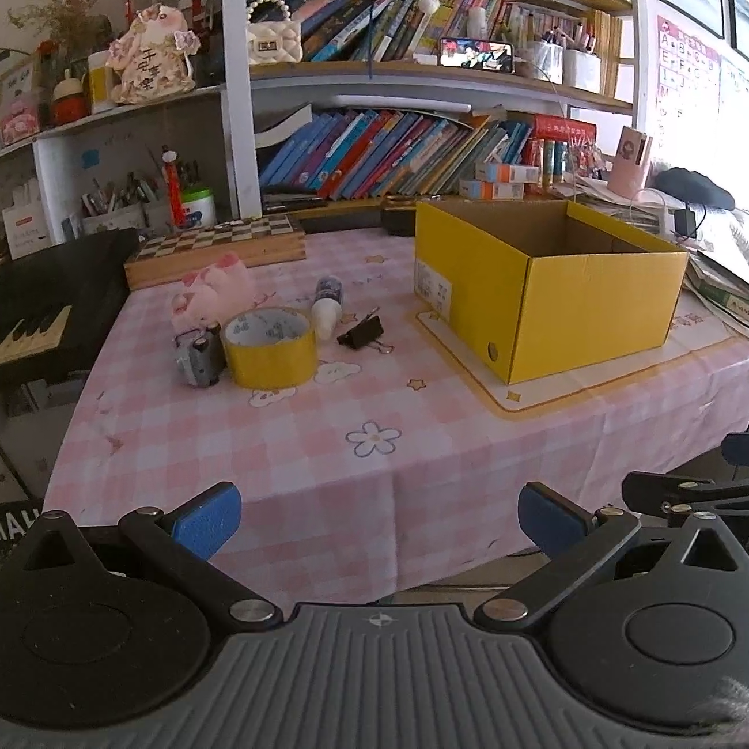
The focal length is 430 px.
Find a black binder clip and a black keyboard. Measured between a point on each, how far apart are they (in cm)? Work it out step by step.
Black binder clip: pixel (366, 334), depth ≈ 42.3 cm
Black keyboard: pixel (30, 318), depth ≈ 48.4 cm
Gap across the image ≈ 51.0 cm
Depth gap = 48.4 - 42.3 = 6.1 cm
Straight-line distance = √(gap across the image² + depth gap²) = √(51.0² + 6.1²) = 51.4 cm
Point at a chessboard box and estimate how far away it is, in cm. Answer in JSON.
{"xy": [267, 240], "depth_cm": 60.7}
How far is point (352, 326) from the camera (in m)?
0.458
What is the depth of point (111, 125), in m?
0.734
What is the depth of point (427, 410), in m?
0.343
